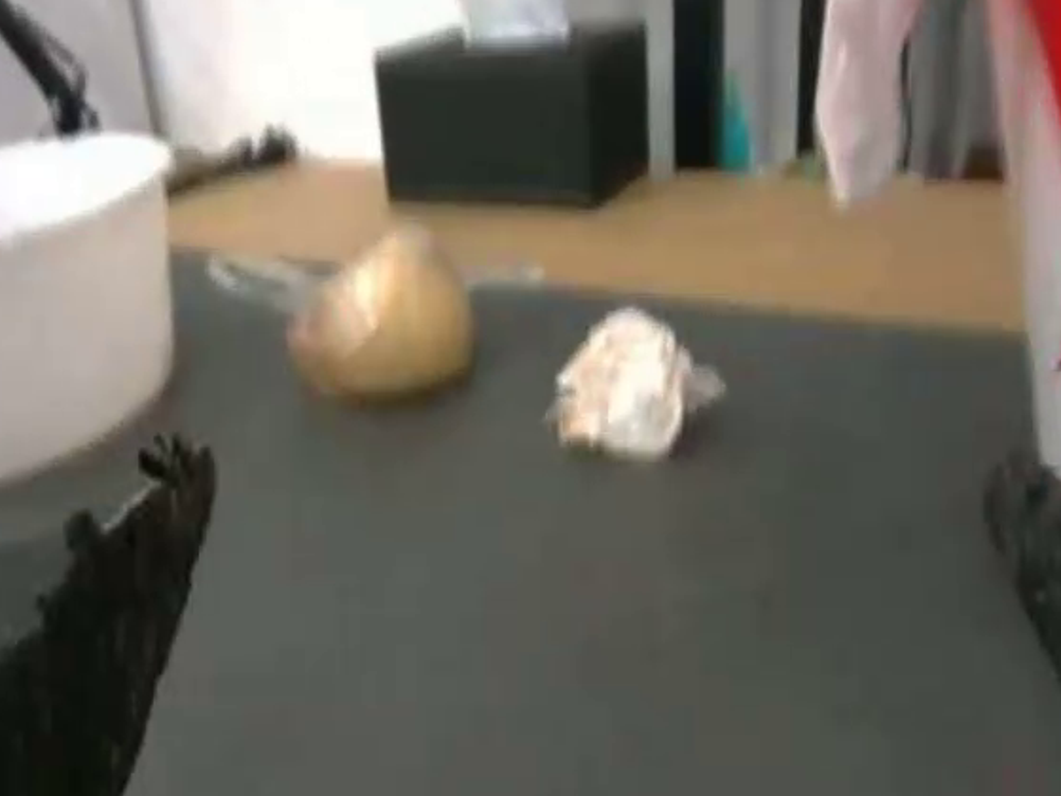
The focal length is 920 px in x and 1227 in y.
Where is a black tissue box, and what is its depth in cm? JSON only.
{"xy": [501, 120], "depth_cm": 73.9}
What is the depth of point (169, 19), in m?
1.083
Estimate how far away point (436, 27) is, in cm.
89.8
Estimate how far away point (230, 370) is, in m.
0.519
